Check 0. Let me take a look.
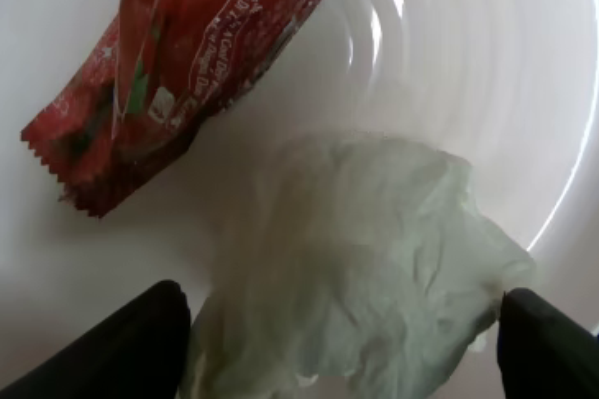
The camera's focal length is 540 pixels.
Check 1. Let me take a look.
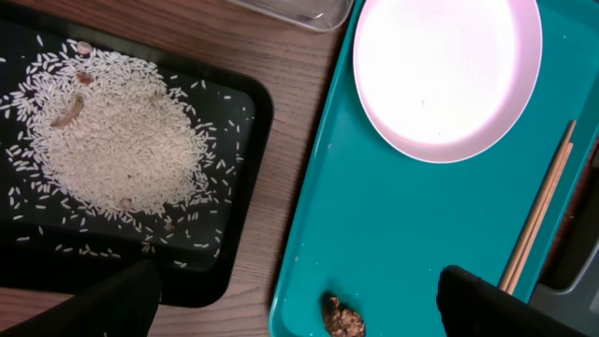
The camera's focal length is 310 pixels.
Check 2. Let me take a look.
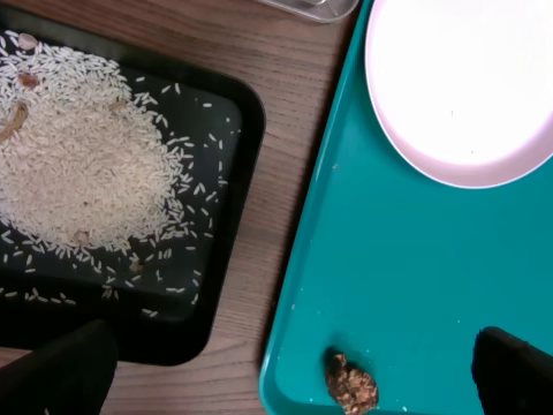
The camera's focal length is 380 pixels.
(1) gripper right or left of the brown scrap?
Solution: right
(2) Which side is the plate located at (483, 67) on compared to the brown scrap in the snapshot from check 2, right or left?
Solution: right
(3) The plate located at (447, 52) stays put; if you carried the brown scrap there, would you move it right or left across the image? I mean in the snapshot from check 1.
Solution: right
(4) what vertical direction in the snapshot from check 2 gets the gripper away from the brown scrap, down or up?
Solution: down
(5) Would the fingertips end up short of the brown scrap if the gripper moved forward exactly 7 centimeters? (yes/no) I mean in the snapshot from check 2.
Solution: yes
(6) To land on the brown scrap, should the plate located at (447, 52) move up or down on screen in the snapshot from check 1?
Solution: down
